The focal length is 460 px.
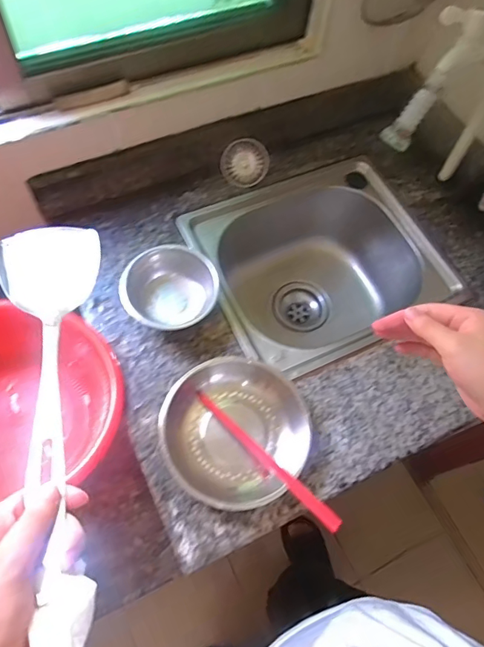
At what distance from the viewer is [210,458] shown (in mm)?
604

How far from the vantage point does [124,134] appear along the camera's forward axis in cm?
68.8

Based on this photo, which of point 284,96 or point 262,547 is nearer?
point 284,96

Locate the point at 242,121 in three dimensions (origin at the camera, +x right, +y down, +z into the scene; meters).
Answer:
(0.000, -0.340, 0.783)

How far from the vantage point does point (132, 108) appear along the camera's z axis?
684mm

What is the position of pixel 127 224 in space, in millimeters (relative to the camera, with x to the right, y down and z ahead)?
(-188, -162, 756)

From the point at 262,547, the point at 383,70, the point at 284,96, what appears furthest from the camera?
the point at 262,547

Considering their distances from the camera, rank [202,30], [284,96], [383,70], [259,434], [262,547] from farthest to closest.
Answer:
[262,547], [383,70], [284,96], [202,30], [259,434]

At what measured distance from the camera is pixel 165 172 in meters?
0.766

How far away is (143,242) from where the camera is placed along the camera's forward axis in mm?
745

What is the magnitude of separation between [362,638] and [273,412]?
0.918 feet

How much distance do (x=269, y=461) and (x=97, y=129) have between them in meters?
0.512

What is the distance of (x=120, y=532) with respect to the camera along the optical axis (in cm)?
68.8

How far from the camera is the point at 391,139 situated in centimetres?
66.3

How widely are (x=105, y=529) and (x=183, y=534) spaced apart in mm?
192

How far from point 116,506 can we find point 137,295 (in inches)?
12.87

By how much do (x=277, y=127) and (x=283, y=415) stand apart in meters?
0.498

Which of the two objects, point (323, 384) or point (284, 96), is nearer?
point (323, 384)

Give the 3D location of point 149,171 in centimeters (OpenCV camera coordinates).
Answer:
(-15.1, -24.8, 75.6)

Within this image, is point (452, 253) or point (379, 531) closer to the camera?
point (452, 253)

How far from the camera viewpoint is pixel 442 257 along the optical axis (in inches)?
30.75

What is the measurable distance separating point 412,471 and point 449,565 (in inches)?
10.69

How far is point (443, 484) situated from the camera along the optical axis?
4.462ft
